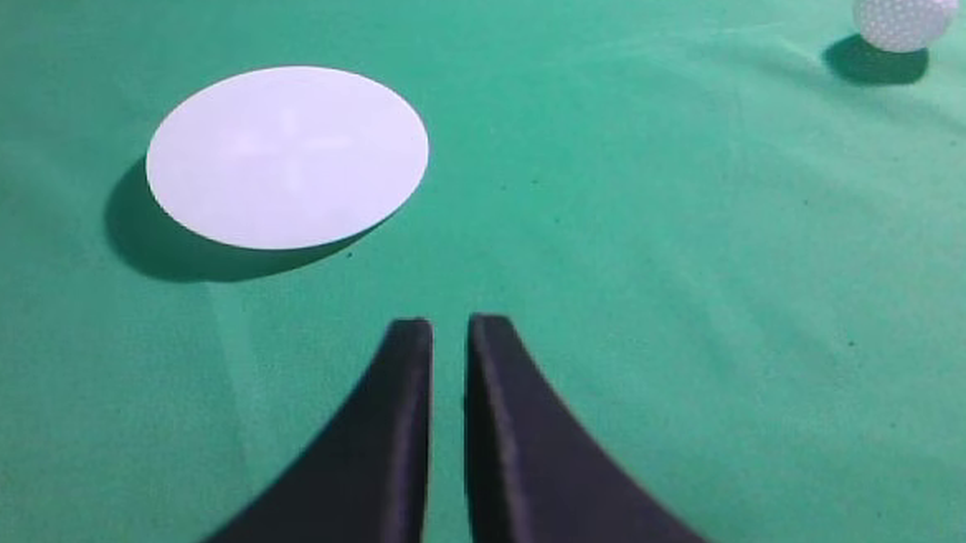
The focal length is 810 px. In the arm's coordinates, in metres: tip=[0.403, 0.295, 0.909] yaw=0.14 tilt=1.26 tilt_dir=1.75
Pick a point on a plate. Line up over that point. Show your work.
Plate: pixel (288, 155)
Spot straight below the gripper: below the image
Error right in the image ≈ -0.081 m
Error up in the image ≈ 0.199 m
Image right, in the arm's axes = (cos(yaw), sin(yaw)) = (cos(0.14), sin(0.14)) = (0.990, 0.140)
Image up, in the arm's axes = (-sin(yaw), cos(yaw)) = (-0.140, 0.990)
Move = error right × image right + error up × image up = -0.081 × (0.990, 0.140) + 0.199 × (-0.140, 0.990) = (-0.108, 0.186) m
Goal = tip + move = (0.403, 0.295) + (-0.108, 0.186) = (0.295, 0.481) m
Length of the move = √((-0.108)² + 0.186²) = 0.215 m
Already lined up (within 0.02 m)? 0.215 ≥ 0.02, so no
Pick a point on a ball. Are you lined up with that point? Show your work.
Ball: pixel (905, 5)
Spot straight below the gripper: below the image
Error right in the image ≈ 0.183 m
Error up in the image ≈ 0.236 m
Image right, in the arm's axes = (cos(yaw), sin(yaw)) = (cos(0.14), sin(0.14)) = (0.990, 0.140)
Image up, in the arm's axes = (-sin(yaw), cos(yaw)) = (-0.140, 0.990)
Move = error right × image right + error up × image up = 0.183 × (0.990, 0.140) + 0.236 × (-0.140, 0.990) = (0.148, 0.259) m
Goal = tip + move = (0.403, 0.295) + (0.148, 0.259) = (0.551, 0.554) m
Length of the move = √(0.148² + 0.259²) = 0.298 m
Lined up (within 0.02 m)? 0.298 ≥ 0.02, so no
